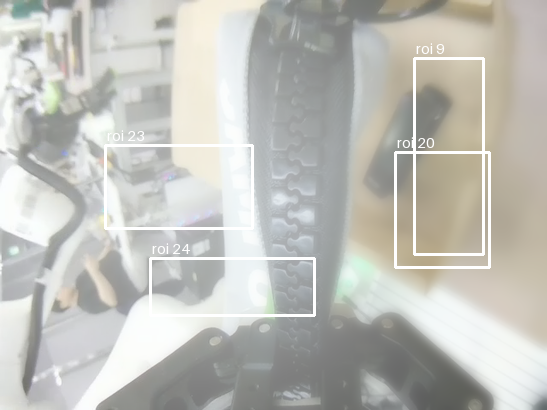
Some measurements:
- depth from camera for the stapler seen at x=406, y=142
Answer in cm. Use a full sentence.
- The stapler seen at x=406, y=142 lies at roughly 24.9 centimetres from the camera.
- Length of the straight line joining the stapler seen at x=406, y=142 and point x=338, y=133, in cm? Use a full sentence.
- The segment joining the stapler seen at x=406, y=142 and point x=338, y=133 has a length of 20.1 centimetres.
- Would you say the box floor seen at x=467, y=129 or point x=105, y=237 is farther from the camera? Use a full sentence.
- Between point x=105, y=237 and the box floor seen at x=467, y=129, the one that lies farther from the camera is point x=105, y=237.
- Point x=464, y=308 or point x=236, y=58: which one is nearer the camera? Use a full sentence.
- Of point x=464, y=308 and point x=236, y=58, the camera is closer to point x=236, y=58.
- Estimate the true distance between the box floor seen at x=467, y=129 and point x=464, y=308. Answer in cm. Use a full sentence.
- Taking depth into account, the box floor seen at x=467, y=129 and point x=464, y=308 are 32.3 centimetres apart.
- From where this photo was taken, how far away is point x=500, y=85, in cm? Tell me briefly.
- Looking through the camera, point x=500, y=85 is about 15.3 centimetres away.
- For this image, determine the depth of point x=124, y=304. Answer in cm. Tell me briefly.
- The picture puts point x=124, y=304 at a depth of 225.4 centimetres.
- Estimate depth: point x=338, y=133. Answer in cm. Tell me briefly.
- Point x=338, y=133 has a depth from the camera of 7.8 centimetres.
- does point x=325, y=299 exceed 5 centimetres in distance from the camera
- Yes
